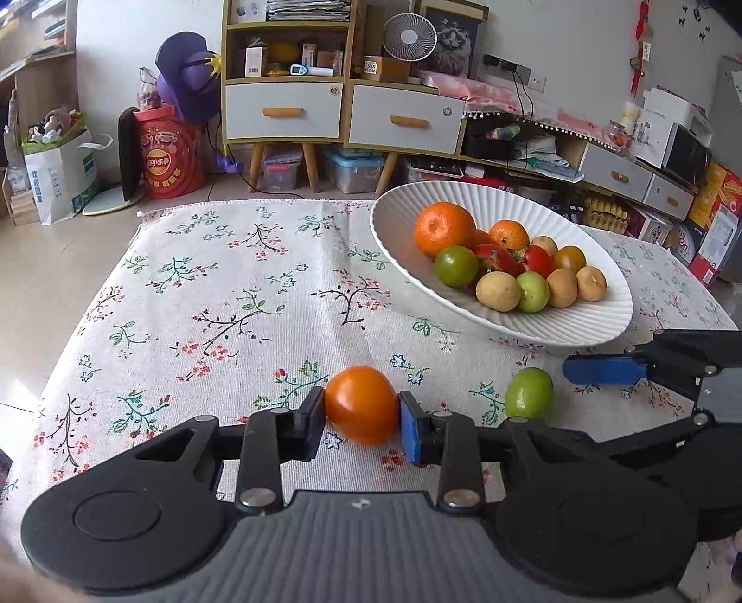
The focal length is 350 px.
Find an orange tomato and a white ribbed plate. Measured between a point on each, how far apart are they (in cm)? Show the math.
Orange tomato: pixel (361, 407), depth ≈ 13.3 cm
White ribbed plate: pixel (585, 323), depth ≈ 18.8 cm
Offset across the image ≈ 14.7 cm
Depth offset = 18.8 - 13.3 = 5.5 cm
Total distance = √(offset across the image² + depth offset²) = √(14.7² + 5.5²) = 15.7 cm
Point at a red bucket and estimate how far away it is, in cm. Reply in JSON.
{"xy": [171, 143], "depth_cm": 91.0}
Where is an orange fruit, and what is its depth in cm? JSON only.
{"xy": [444, 225], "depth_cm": 21.1}
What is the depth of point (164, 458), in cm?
7.5
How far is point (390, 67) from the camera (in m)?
0.832
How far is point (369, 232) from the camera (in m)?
0.294
